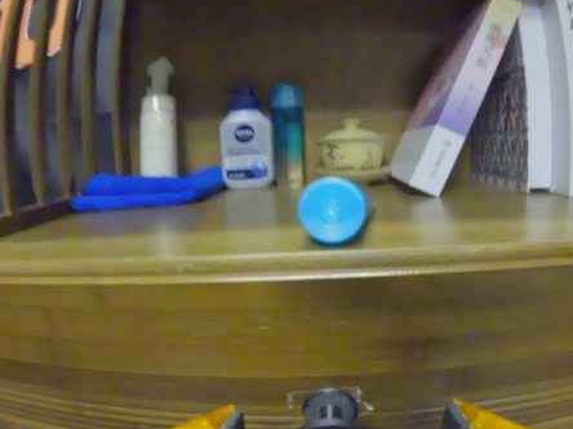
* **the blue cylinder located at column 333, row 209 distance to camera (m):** 0.189
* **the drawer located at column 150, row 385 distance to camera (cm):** 18.7
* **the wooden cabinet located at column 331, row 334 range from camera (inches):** 7.1
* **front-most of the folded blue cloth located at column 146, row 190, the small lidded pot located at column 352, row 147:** folded blue cloth
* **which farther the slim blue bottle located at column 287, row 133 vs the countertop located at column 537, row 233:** slim blue bottle
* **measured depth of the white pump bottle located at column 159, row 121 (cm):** 43.5
